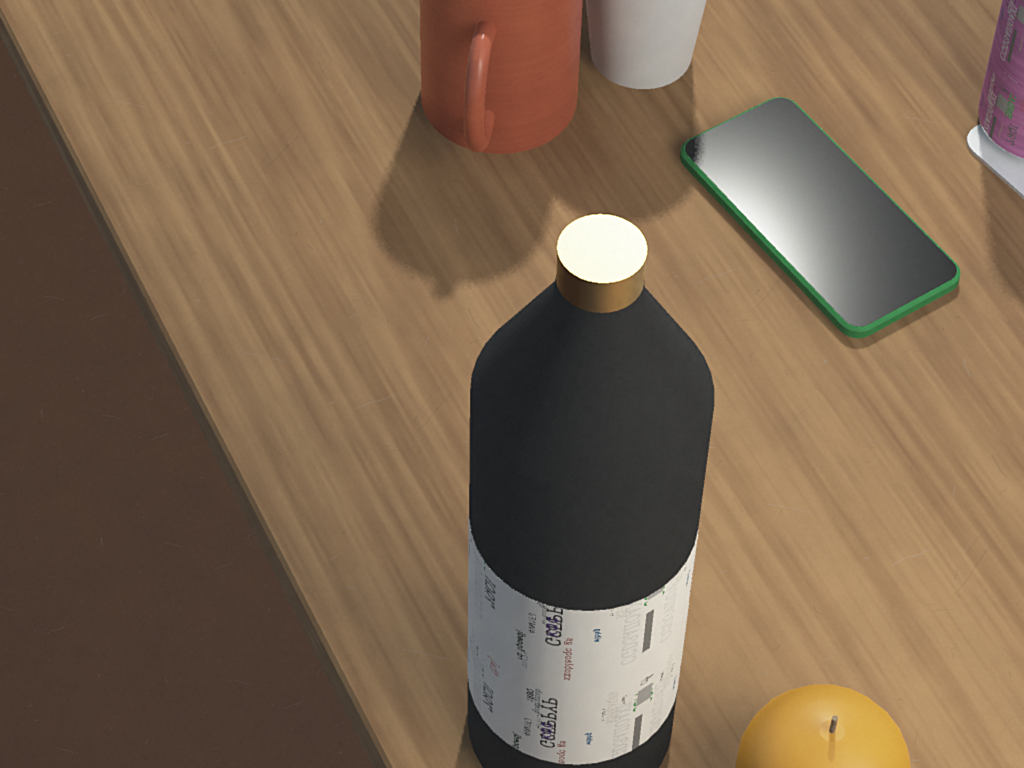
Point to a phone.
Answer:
[820, 217]

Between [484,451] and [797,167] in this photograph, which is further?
[797,167]

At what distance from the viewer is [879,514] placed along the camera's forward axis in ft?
3.910

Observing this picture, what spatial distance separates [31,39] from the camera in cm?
136.8

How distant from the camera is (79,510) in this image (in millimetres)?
2325

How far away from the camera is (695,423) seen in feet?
3.027

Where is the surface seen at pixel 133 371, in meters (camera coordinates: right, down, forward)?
(-0.350, -0.012, 2.421)

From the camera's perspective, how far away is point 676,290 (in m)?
1.271

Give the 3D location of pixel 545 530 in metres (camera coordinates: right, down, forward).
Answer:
(0.012, 0.053, 0.937)

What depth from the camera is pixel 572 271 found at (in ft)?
2.856

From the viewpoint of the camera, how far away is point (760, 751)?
3.455 ft

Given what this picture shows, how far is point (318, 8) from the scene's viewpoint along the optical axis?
138.5 centimetres

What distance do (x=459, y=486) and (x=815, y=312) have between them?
0.201m

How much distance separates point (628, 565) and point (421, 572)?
0.230 metres

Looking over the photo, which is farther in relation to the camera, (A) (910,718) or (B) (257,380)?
(B) (257,380)

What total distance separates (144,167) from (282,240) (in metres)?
0.086

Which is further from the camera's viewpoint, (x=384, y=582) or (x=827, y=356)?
(x=827, y=356)

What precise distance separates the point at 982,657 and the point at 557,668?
0.234 meters
